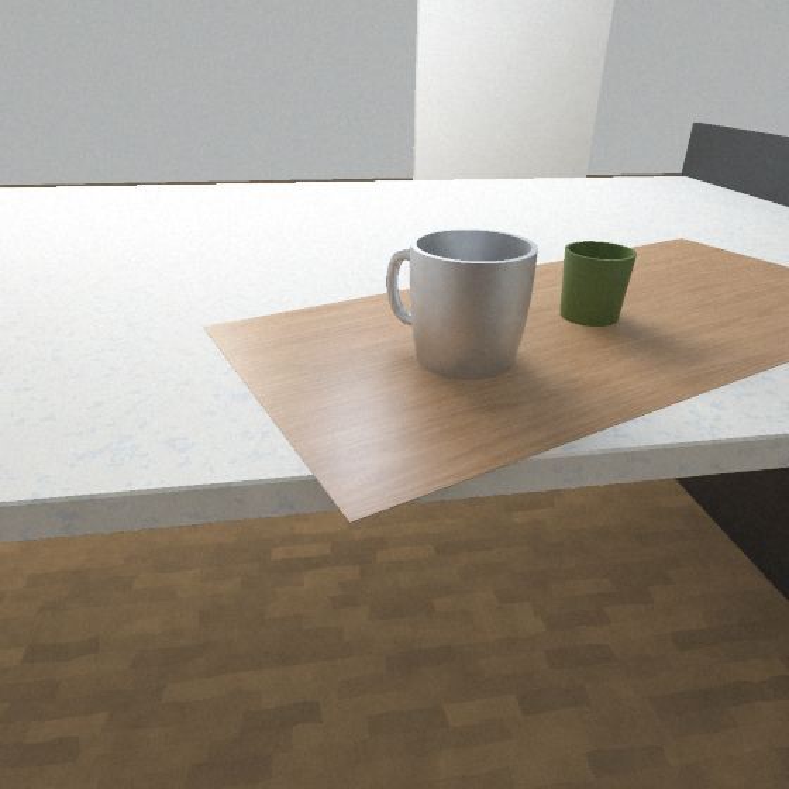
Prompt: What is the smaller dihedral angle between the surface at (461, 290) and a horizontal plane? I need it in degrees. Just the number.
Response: 89

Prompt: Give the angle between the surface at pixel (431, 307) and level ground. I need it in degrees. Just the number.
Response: 87

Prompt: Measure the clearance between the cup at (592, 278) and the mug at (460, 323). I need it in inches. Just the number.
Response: 3.2

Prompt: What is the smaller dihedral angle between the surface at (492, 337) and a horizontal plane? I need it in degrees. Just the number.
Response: 84

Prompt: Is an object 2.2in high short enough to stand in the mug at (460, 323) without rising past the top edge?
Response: Yes

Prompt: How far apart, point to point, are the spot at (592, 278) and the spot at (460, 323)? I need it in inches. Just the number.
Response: 6.7

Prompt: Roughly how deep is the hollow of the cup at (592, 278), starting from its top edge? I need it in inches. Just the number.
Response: 2.4

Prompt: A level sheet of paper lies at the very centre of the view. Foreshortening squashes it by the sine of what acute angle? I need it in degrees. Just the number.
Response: 29

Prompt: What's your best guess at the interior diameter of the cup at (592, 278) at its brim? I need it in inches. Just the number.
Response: 2.3

